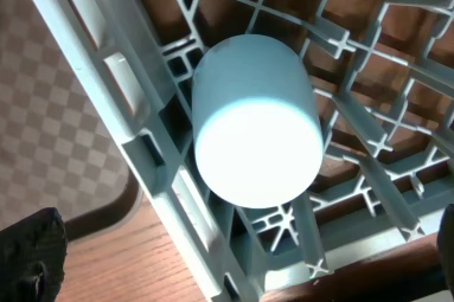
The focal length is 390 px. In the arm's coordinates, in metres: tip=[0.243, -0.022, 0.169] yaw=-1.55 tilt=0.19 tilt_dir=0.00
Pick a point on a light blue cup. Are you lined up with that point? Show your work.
Light blue cup: at (259, 140)
Spot straight below the gripper: (243, 138)
Offset right in the picture ~ 0.007 m
Offset up in the picture ~ -0.001 m
Picture right, in the arm's axes = (cos(yaw), sin(yaw)) = (cos(-1.55), sin(-1.55)) = (0.021, -1.000)
Picture up, in the arm's axes = (-sin(yaw), cos(yaw)) = (1.000, 0.021)
Move = offset right * picture right + offset up * picture up = 0.007 * (0.021, -1.000) + (-0.001) * (1.000, 0.021) = (-0.001, -0.007) m
Goal = tip + move = (0.243, -0.022) + (-0.001, -0.007) = (0.242, -0.029) m
Length of the move = sqrt((-0.001)**2 + (-0.007)**2) = 0.007 m
Lined up (within 0.02 m)? 0.007 < 0.02, so yes
